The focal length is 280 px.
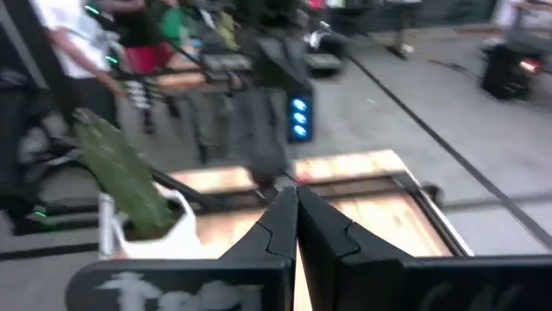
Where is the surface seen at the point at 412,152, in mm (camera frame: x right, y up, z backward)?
(1157, 11, -2339)

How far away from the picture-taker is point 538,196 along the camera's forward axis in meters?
1.82

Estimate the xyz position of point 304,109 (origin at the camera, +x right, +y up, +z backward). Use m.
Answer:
(0.252, 0.372, -2.351)

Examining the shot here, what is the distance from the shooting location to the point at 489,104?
296.5cm

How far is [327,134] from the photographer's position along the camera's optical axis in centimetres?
266.0

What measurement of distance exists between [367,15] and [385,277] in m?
5.23

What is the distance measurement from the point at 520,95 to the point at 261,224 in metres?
4.00

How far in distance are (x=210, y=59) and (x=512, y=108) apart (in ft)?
11.73

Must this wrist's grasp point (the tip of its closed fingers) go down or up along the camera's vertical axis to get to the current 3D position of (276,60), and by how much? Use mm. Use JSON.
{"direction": "up", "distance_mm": 119}

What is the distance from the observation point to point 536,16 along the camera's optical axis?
10.005 ft

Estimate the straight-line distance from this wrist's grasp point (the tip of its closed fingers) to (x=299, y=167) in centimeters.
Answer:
74.8

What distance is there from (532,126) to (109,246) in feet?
11.04

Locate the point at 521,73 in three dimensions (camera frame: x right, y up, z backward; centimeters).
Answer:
(254.5, 82.3, -285.6)

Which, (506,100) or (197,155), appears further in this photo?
(506,100)

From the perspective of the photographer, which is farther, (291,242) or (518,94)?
(518,94)

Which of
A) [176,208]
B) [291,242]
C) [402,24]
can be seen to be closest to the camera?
[291,242]

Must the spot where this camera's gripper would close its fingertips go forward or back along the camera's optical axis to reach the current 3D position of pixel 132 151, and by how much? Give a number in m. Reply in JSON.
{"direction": "forward", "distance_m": 0.322}

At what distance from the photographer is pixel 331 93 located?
3.47 metres

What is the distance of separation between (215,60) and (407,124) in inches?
109.41

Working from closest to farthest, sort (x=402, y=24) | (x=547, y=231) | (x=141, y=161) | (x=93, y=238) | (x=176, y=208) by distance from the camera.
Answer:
(x=141, y=161)
(x=176, y=208)
(x=93, y=238)
(x=547, y=231)
(x=402, y=24)

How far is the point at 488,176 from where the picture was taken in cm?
202.0

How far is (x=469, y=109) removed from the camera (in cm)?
290.8

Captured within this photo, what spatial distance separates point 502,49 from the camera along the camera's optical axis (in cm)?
296.6

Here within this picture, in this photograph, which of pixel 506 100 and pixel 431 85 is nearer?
pixel 506 100

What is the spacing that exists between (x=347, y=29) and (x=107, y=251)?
189.19 inches

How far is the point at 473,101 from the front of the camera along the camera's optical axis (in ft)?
9.94

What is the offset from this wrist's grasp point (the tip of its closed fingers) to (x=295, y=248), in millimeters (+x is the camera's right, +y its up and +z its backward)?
(-6, -3, 45)
